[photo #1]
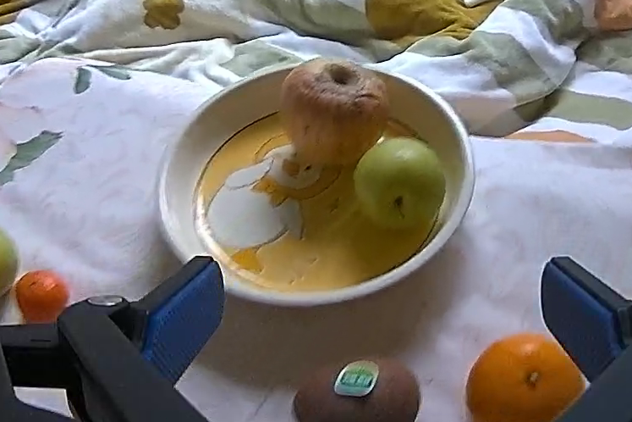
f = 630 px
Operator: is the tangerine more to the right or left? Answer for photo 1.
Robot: right
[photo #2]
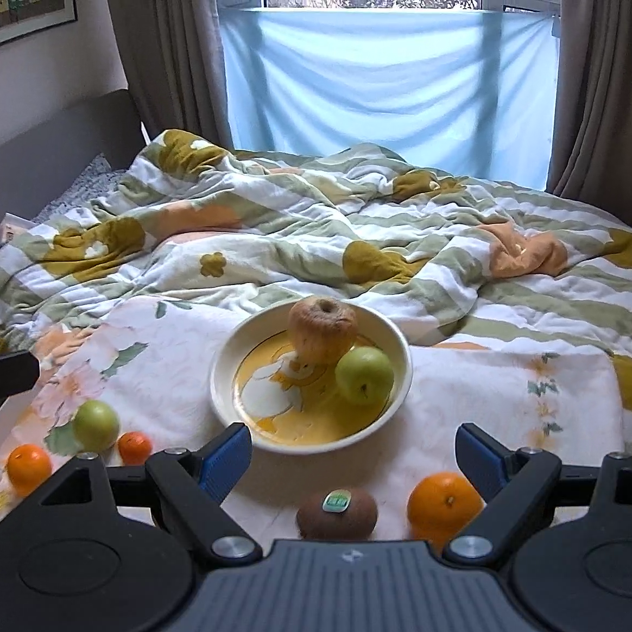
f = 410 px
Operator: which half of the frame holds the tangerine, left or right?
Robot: right
